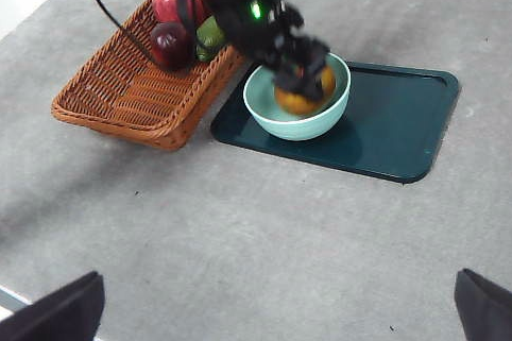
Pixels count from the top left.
**Which way should someone move the dark tray seen at (388, 135) so it appears centred left-to-right in the photo, with the camera unchanged?**
Left

**Estimate from the photo: is the bowl seen at (284, 124) more than 80 cm from the gripper's fingertips in a straight line? Write 1 for yes and 0 for no.**
0

